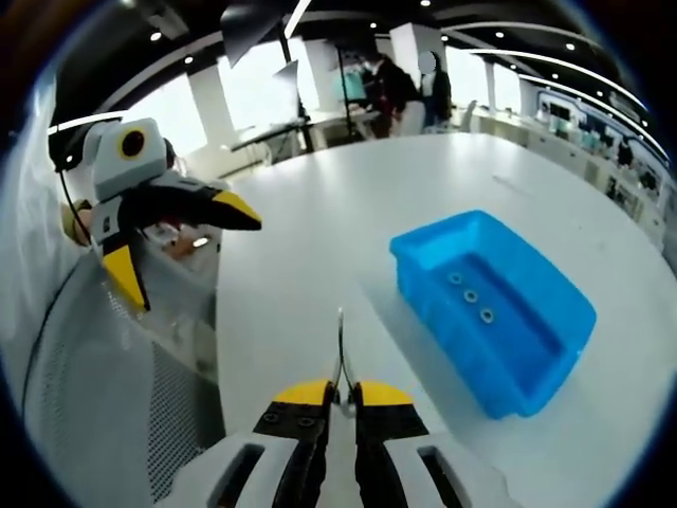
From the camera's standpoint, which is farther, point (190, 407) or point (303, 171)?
point (303, 171)

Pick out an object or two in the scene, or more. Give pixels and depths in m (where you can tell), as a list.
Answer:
- container (524,323): 0.154 m
- tweezers (339,350)

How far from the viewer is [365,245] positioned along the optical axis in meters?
0.272

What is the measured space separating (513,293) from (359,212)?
0.792 ft

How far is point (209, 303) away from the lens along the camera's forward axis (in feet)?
0.786

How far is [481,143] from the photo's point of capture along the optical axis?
628mm

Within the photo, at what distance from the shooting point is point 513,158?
0.500 m

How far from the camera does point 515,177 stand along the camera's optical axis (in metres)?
0.386

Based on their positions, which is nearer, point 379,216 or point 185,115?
point 379,216

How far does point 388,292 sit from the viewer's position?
21.4cm

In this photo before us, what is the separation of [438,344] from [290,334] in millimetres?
130

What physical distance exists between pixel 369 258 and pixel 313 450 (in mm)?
218

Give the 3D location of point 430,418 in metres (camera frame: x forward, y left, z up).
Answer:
(0.125, -0.063, -0.104)

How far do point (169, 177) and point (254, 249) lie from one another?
0.551ft

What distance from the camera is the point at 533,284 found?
153mm

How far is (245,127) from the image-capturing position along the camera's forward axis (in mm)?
3020

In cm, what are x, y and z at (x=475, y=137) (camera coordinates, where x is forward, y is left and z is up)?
(71.6, -58.8, 58.7)

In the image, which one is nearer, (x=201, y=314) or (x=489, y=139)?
(x=201, y=314)
